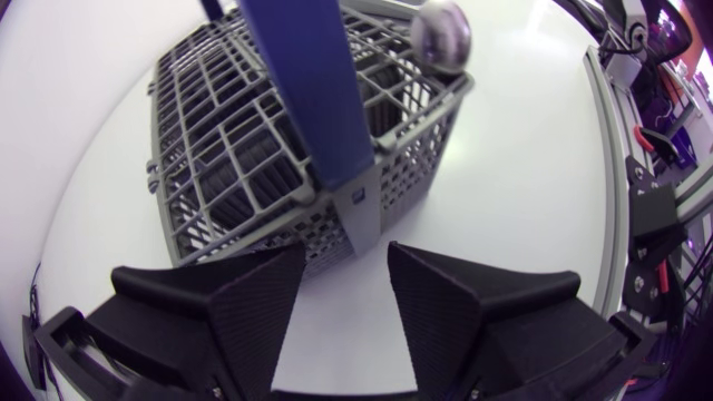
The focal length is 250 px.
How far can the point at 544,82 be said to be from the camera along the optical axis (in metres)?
0.247

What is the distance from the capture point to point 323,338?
161mm

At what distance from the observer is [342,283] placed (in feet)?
0.587

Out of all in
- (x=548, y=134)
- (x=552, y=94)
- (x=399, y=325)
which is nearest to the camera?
(x=399, y=325)

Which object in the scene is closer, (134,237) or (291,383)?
(291,383)

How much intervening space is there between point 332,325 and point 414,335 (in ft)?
0.367

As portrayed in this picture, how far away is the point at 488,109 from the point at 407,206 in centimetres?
15.4

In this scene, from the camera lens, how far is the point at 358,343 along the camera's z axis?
15.6 cm

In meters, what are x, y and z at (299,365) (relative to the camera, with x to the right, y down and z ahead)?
(-0.035, 0.139, 0.151)

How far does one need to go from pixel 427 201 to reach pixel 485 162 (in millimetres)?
71

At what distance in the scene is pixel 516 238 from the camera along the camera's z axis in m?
0.171

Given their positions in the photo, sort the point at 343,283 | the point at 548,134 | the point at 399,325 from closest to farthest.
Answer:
the point at 399,325
the point at 343,283
the point at 548,134

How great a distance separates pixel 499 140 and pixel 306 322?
239 millimetres

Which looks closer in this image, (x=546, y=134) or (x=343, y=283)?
(x=343, y=283)

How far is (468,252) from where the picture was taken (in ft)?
0.573

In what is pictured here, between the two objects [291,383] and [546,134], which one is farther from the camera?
[546,134]

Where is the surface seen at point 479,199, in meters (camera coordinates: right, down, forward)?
(0.113, 0.015, 0.193)

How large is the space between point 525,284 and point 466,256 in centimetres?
14.8

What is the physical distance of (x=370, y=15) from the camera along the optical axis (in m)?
0.353

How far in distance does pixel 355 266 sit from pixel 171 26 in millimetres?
704

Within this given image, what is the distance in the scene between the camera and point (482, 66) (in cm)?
27.0

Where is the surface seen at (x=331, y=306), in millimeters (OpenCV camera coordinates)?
(-11, 93, 171)

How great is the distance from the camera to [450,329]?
4.9 centimetres
